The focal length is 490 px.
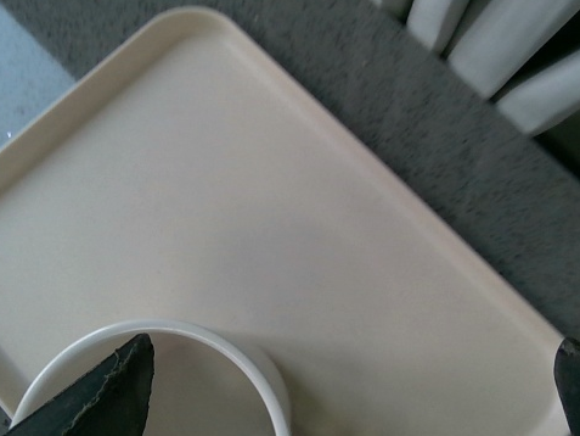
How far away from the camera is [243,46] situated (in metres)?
0.289

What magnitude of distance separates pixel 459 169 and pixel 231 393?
17.5cm

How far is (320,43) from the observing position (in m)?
0.297

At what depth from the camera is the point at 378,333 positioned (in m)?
0.250

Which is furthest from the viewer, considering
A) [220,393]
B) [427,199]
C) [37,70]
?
[37,70]

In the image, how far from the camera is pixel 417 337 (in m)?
0.248

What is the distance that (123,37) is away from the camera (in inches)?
11.83

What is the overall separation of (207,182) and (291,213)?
0.165ft

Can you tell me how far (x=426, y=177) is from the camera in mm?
273

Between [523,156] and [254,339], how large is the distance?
18.4 centimetres

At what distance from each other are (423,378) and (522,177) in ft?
0.417

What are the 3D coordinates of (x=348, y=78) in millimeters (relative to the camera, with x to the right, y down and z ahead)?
(35, -82, 290)

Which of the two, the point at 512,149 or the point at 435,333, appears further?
the point at 512,149

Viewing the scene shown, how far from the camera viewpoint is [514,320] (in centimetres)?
24.8

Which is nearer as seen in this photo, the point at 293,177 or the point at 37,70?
the point at 293,177

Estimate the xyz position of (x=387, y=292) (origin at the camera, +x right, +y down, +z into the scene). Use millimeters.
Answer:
(52, 40, 255)

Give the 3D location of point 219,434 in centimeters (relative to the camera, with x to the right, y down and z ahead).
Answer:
(-3.5, 10.8, 23.9)

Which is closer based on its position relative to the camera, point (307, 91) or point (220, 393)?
point (220, 393)

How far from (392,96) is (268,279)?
13.0 centimetres

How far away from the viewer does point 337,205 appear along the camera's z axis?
268 millimetres

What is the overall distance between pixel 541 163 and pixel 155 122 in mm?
224

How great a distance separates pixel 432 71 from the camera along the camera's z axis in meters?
0.290

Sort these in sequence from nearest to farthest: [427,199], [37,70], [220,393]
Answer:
[220,393] < [427,199] < [37,70]
